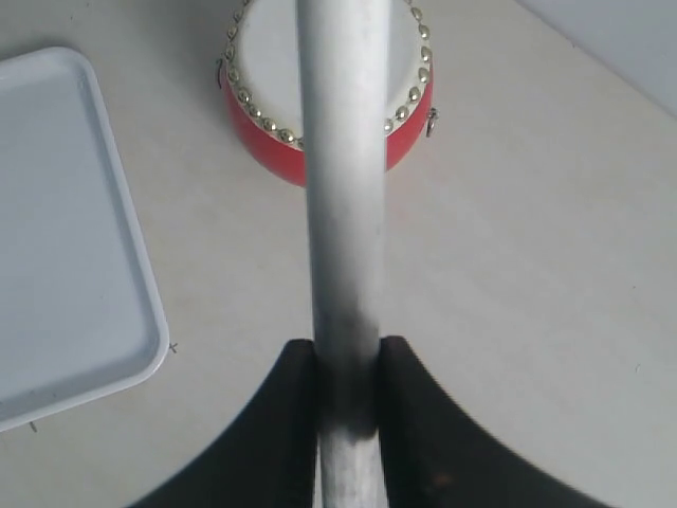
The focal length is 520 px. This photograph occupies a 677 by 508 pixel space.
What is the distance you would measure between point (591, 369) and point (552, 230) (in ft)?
0.34

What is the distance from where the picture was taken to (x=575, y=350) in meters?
0.38

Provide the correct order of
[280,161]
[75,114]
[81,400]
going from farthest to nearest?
1. [75,114]
2. [81,400]
3. [280,161]

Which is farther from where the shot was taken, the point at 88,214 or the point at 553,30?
the point at 553,30

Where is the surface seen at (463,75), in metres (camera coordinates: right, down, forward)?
(0.103, -0.127, 0.423)

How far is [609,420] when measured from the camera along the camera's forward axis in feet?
1.23

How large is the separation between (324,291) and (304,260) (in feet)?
0.96

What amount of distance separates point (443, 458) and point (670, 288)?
15.83 inches

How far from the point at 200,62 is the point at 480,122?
0.745 feet

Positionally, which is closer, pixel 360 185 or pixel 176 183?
pixel 360 185

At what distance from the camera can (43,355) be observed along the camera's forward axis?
1.207 feet

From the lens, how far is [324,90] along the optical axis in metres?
0.08

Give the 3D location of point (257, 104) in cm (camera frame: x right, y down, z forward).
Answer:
(-4.5, -7.4, 29.8)

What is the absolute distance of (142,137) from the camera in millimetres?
401

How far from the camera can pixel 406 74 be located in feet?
0.99

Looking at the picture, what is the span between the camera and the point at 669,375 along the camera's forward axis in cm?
38.3

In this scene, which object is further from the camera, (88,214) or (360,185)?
(88,214)

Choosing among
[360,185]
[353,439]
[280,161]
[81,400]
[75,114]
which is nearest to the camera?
[360,185]

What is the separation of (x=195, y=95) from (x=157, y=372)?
0.687 ft

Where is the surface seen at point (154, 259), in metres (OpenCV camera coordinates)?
(-0.133, 0.019, 0.383)

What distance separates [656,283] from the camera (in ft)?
1.30

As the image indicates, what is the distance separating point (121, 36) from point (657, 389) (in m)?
0.48

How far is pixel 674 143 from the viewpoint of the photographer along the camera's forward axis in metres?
0.42
